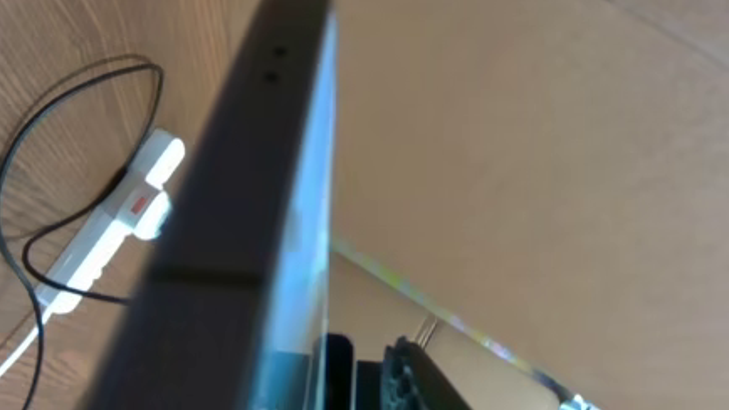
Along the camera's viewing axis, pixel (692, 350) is 671 mm out.
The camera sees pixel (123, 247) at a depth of 636 mm.
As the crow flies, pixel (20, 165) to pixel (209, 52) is 245 mm.
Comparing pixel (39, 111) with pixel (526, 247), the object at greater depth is pixel (526, 247).
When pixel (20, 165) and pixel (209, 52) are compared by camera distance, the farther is pixel (209, 52).
